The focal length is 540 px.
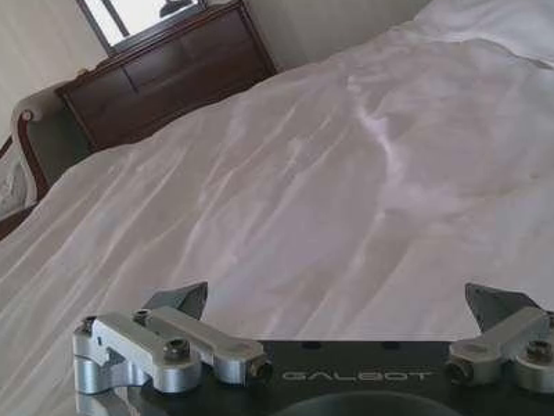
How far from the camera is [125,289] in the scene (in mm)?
661

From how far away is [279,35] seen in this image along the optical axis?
3420 millimetres

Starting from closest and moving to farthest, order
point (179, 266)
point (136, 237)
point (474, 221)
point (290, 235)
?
point (474, 221) < point (290, 235) < point (179, 266) < point (136, 237)

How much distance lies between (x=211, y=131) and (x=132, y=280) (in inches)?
26.16

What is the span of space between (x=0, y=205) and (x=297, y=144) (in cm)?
273.9

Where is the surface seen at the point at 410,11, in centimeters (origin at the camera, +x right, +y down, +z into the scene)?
(85.2, -125.1, 333.8)

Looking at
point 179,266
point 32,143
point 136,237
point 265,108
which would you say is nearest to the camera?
point 179,266

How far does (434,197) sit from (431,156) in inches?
3.49

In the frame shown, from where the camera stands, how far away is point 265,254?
0.576 metres

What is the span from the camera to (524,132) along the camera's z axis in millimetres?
536

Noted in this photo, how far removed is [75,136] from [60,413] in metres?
3.131

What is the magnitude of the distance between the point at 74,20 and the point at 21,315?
3.069 metres

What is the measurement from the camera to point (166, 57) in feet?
9.853

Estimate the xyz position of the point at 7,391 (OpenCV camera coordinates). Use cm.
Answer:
(-28.1, 19.1, 59.9)

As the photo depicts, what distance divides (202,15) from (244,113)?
1.851m

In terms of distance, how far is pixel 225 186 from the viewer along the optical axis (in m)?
0.830

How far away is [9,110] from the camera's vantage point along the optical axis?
3.586 meters

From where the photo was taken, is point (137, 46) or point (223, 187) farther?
point (137, 46)

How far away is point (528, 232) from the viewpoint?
394mm

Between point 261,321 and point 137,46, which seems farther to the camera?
point 137,46

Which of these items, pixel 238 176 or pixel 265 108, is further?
pixel 265 108

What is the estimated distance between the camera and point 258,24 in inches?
133.55

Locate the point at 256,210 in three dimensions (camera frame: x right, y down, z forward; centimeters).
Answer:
(-2.4, 0.2, 68.6)
